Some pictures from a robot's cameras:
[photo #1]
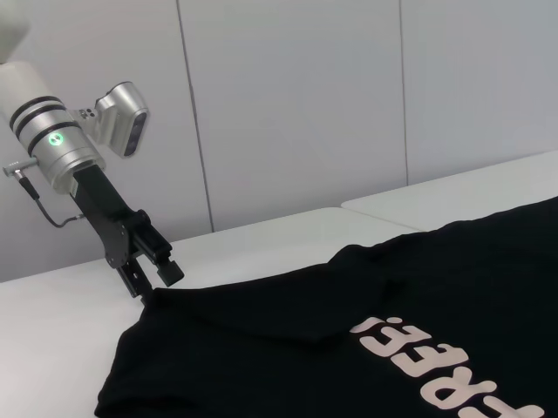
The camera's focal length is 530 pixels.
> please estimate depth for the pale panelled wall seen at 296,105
91 centimeters
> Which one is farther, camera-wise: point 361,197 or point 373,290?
point 361,197
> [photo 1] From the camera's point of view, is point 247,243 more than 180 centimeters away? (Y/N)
N
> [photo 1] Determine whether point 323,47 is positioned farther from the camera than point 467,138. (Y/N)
N
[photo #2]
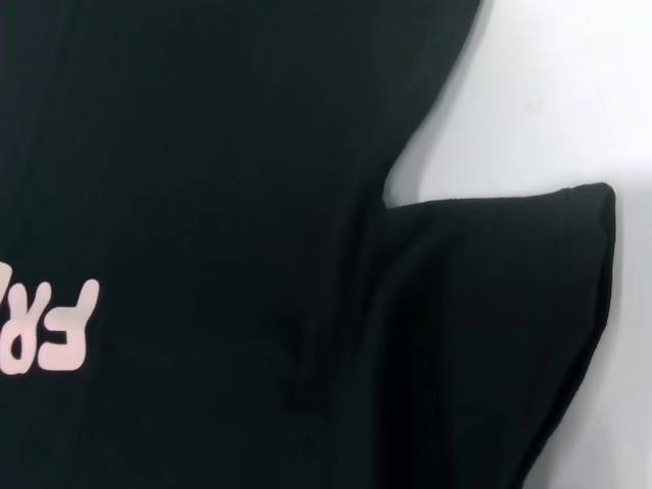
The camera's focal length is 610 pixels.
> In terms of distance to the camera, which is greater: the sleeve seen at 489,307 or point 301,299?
point 301,299
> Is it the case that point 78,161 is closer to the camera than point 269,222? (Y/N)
N
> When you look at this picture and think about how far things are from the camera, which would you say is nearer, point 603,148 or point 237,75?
point 603,148
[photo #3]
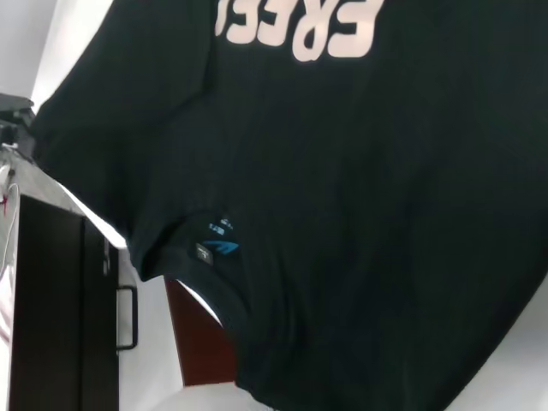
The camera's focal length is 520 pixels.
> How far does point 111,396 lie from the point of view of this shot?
90 centimeters
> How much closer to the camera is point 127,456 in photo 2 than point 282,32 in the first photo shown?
60 centimeters
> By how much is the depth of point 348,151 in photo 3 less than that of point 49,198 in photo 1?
49 centimeters
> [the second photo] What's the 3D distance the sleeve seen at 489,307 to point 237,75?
18 centimeters
